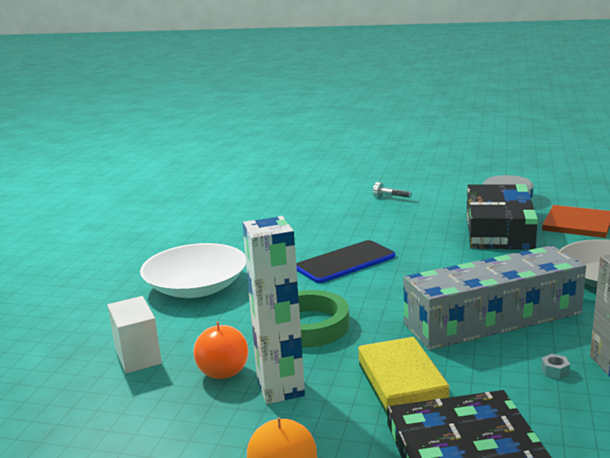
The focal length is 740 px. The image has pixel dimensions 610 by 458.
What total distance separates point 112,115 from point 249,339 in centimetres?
135.7

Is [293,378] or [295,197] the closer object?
[293,378]

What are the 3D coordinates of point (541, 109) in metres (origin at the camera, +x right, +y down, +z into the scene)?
(0.599, -0.302, 1.874)

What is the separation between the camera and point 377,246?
43.95 inches

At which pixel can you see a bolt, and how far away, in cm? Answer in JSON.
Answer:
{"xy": [394, 192], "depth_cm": 131.3}

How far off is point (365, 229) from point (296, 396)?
18.53 inches

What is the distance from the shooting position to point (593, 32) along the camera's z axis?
9.863 feet

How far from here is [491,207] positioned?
1127mm

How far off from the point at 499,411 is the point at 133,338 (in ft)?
1.32

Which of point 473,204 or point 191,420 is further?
point 473,204

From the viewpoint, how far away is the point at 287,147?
1.68m

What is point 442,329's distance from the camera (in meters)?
0.85

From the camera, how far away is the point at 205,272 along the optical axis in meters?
1.08

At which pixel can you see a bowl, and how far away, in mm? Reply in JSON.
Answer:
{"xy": [194, 269], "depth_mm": 1083}

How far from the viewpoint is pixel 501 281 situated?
86.0 cm

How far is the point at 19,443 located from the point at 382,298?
1.548 feet

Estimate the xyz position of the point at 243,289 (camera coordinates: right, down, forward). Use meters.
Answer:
(-0.085, 0.084, 1.027)

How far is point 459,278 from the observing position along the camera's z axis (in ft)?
2.87

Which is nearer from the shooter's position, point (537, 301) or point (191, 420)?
point (191, 420)
